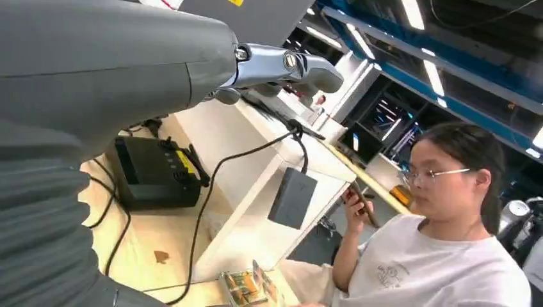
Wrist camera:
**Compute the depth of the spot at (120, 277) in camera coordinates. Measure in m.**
0.339

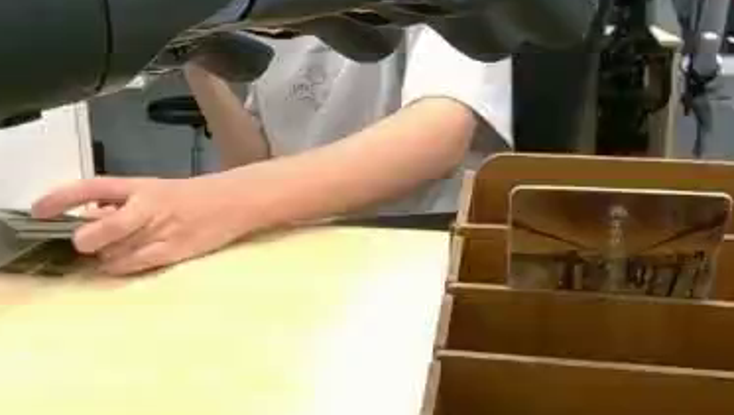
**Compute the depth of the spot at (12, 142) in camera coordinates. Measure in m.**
0.560

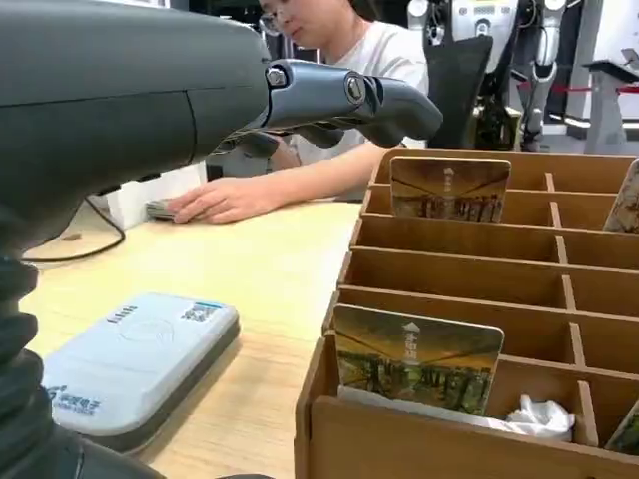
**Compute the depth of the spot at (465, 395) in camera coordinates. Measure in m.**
0.143

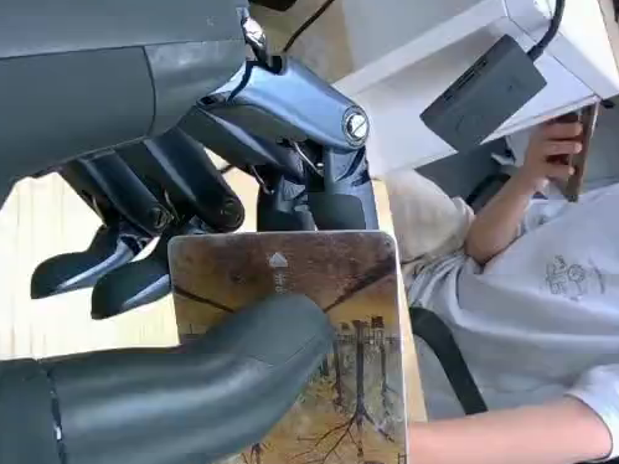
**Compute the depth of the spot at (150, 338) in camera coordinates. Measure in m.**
0.341

